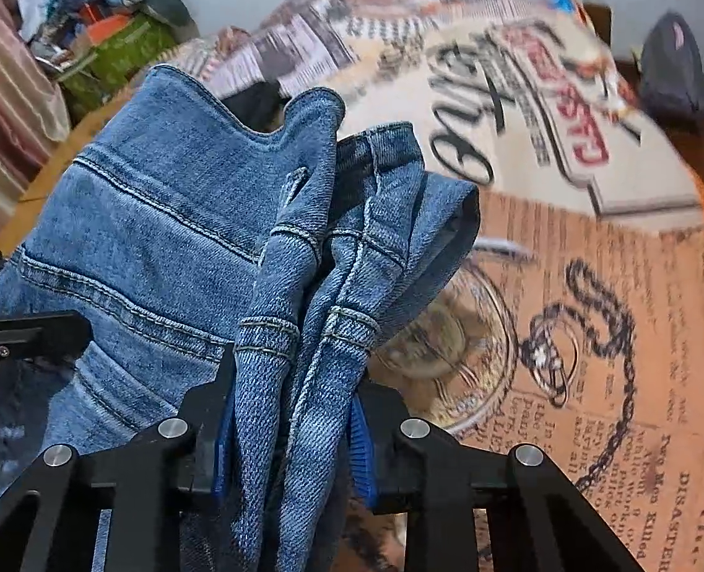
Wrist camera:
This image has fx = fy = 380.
what is the distance from camera to the surface at (x=65, y=26) minus the distance to the surface at (x=9, y=237)
Give it in cm. -> 46 centimetres
Are the camera and the surface at (x=382, y=183) less than 19 centimetres apart? Return a boolean. -> true
Please report the distance between the lens and the surface at (x=485, y=58). Give it in cm. -> 34 centimetres
How far is the surface at (x=445, y=144) from me, looking through this camera? Give it in cm. -> 30 centimetres
For this image, determine the depth of the surface at (x=83, y=462). Give it in cm. -> 6 centimetres
Camera-to-surface at (x=209, y=220) range? Give it in cm. -> 13 centimetres
